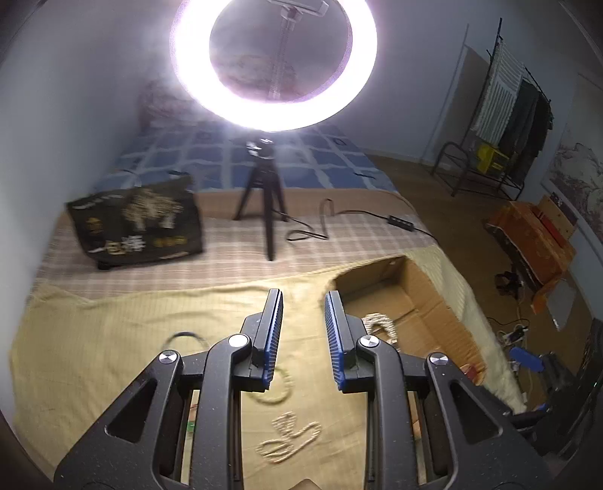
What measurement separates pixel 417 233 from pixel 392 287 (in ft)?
0.723

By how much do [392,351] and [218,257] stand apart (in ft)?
1.200

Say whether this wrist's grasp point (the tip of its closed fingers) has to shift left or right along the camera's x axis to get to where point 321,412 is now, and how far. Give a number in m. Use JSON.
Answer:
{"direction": "right", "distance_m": 0.025}

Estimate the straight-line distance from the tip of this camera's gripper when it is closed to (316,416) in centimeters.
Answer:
21.3

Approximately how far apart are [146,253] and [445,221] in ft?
5.061

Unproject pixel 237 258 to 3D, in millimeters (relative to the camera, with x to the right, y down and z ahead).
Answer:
(-112, 36, 395)

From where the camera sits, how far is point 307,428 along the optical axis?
0.214m

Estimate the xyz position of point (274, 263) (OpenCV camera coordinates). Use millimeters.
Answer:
(-47, 44, 404)

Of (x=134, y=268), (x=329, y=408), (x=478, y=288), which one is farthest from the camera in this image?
(x=478, y=288)

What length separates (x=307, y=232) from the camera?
1.539 feet

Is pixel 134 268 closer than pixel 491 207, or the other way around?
pixel 134 268

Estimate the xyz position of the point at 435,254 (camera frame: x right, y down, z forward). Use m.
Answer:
(0.311, 0.038, 0.479)

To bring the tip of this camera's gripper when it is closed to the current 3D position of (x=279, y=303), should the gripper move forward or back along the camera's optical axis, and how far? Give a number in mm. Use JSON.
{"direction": "back", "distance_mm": 27}

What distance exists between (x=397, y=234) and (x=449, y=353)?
30.2 centimetres

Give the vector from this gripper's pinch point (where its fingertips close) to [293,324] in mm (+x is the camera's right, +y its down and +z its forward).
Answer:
(-13, 91, 191)

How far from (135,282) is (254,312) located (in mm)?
213

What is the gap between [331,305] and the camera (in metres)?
0.106

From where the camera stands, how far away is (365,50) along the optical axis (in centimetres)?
23.0

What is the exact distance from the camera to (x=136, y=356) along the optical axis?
0.229 meters

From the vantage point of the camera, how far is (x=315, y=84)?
0.863ft

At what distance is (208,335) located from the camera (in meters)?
0.284

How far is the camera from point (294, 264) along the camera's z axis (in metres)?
0.409

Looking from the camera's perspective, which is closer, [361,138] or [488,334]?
[488,334]

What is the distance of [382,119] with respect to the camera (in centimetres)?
161.8

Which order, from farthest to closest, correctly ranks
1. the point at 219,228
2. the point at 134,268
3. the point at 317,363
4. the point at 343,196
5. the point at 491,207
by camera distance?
the point at 491,207 > the point at 343,196 > the point at 219,228 > the point at 134,268 > the point at 317,363

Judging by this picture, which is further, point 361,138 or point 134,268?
point 361,138

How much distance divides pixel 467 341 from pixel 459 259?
980mm
